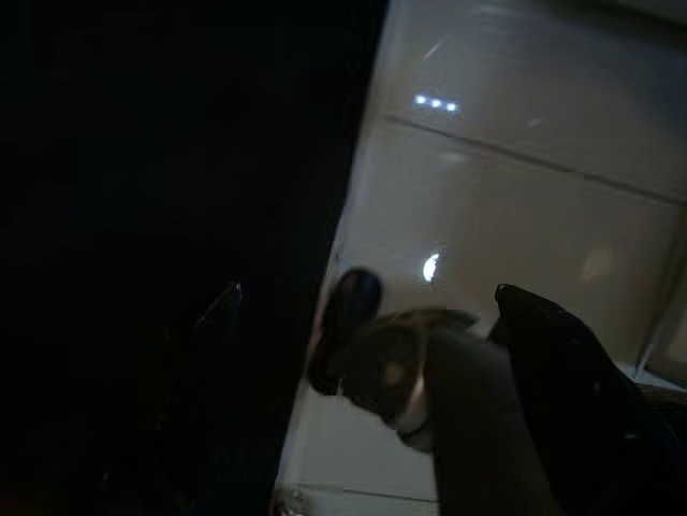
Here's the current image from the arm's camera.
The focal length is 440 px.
What's the distance from my viewpoint to the surface at [499, 159]?
Approx. 645mm
What's the distance from my viewpoint to the surface at [335, 277]?
Approx. 624mm
What's the distance from my viewpoint to the surface at [417, 206]?
Approx. 633mm
What's the distance from my viewpoint to the surface at [423, 117]?
Approx. 619mm
What's the distance from my viewpoint to the surface at [474, 135]?
Approx. 635mm
What's the distance from my viewpoint to the surface at [615, 184]?
Approx. 687mm
distance from the surface at [417, 206] to the surface at [615, 184]?
Approx. 331mm
